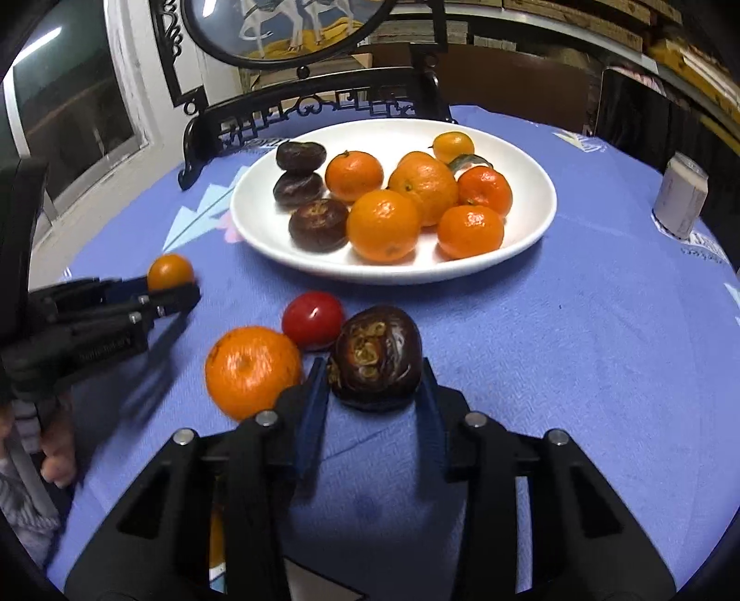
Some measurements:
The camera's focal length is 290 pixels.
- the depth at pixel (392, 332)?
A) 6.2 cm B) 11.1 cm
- B) 11.1 cm
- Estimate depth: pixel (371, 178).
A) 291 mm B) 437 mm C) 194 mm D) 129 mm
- C) 194 mm
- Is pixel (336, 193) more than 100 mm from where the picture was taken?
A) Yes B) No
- A) Yes
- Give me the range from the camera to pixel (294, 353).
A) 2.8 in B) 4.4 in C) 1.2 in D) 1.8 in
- B) 4.4 in
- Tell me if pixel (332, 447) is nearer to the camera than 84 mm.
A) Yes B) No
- B) No
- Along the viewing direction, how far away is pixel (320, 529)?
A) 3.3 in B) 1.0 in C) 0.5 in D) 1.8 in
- A) 3.3 in
